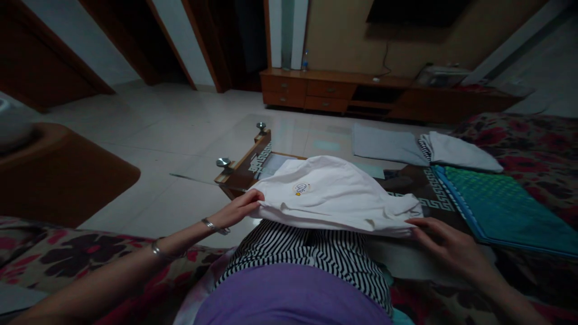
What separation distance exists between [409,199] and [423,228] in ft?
0.580

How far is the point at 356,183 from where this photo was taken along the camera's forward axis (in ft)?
1.438

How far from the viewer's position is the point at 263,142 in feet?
2.689

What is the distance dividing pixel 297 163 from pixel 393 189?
26.24 inches

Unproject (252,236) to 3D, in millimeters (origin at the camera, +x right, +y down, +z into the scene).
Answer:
(-105, 247, 376)

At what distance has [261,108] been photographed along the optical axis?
195.5cm

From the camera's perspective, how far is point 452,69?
128.8cm

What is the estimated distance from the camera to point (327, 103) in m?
1.649

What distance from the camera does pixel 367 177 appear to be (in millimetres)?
464

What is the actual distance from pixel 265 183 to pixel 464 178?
0.727m

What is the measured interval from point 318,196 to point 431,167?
53.2 centimetres

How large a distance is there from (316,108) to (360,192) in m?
1.648

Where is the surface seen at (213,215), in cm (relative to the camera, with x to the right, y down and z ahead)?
(-15.1, 12.4, 27.3)

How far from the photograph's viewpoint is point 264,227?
38.8 centimetres

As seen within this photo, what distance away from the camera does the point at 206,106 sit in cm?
200.8

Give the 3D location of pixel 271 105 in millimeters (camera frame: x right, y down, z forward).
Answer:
(-258, -1041, 1799)

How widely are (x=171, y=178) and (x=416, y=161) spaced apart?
1.449 m

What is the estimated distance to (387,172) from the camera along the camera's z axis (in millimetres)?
806
